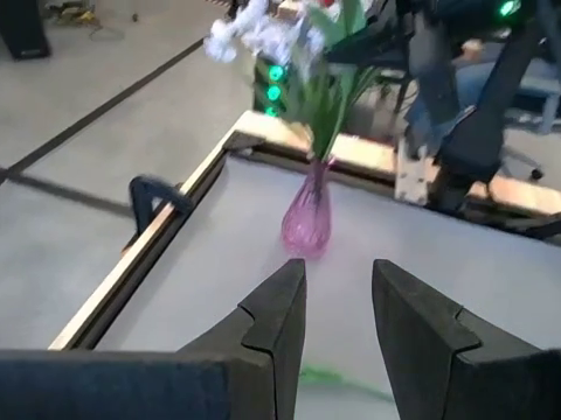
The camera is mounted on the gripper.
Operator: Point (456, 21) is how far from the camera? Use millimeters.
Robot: 244
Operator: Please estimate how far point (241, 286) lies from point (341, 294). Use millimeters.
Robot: 126
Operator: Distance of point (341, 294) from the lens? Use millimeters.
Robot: 472
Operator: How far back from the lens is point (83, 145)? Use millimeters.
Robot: 2289
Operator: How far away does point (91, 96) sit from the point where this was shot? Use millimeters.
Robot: 2766
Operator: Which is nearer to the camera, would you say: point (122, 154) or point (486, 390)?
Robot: point (486, 390)
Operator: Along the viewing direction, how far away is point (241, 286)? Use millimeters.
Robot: 470
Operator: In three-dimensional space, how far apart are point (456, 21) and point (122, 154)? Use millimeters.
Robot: 2267
